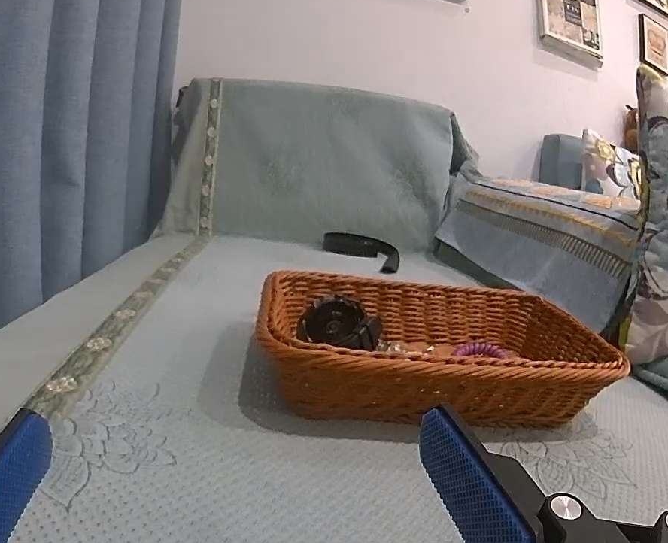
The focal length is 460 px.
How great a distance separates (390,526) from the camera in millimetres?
210

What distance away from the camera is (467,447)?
0.094 metres

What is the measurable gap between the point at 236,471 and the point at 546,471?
20.2 cm

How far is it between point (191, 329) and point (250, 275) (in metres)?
0.274

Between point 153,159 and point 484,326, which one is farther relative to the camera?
point 153,159

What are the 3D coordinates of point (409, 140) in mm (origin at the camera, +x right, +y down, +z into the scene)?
(224, -367, 1269)

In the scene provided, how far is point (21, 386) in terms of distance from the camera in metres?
0.281

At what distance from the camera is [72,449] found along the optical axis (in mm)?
223

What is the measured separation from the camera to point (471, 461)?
0.090m

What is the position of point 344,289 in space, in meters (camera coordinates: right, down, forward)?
(0.011, 0.017, 0.445)

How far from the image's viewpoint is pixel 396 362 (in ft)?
0.886

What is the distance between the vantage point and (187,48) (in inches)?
49.96

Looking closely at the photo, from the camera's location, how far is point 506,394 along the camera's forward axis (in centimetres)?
29.8

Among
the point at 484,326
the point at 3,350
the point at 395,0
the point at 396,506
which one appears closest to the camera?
the point at 396,506

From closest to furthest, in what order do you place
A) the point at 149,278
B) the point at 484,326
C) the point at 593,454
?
the point at 593,454, the point at 484,326, the point at 149,278

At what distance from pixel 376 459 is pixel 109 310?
0.353m

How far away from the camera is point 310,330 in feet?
1.239

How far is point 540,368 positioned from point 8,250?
0.639 metres

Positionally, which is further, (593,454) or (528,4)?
(528,4)

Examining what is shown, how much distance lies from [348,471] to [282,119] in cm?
110.9

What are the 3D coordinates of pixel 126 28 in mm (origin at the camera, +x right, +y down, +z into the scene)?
(-385, -487, 755)

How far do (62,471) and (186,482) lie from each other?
7.0 centimetres

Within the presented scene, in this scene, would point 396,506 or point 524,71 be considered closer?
point 396,506
